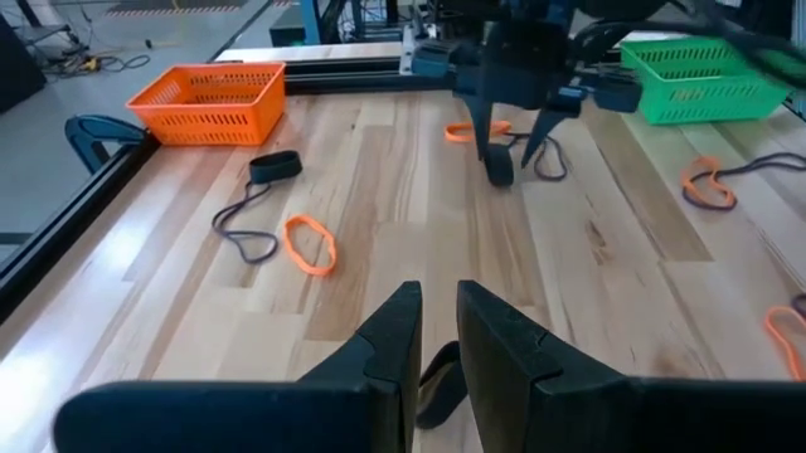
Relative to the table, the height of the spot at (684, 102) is 3.0 cm.
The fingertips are 15.4 cm off the table.
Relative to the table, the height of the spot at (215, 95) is 1.6 cm.
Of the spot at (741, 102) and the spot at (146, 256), the spot at (146, 256) is lower.
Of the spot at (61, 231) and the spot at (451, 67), the spot at (451, 67) is higher.
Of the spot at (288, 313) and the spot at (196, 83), the spot at (288, 313) is lower.
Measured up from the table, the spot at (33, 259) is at 1.8 cm.
